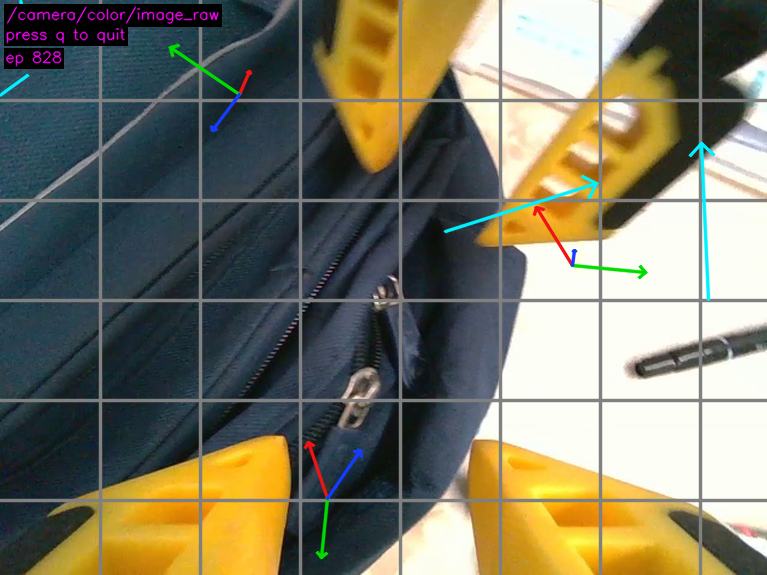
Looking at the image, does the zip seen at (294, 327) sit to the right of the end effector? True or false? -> false
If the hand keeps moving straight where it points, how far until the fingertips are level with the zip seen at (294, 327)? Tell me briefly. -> 5.4 cm or so.
